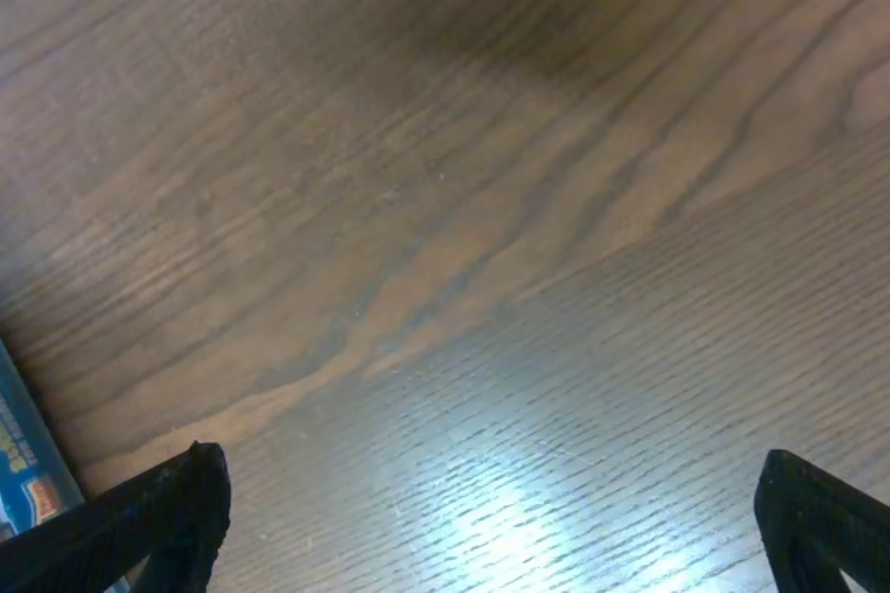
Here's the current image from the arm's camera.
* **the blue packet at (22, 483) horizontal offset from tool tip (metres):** left 0.21
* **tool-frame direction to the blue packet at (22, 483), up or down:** down
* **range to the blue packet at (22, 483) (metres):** 0.24
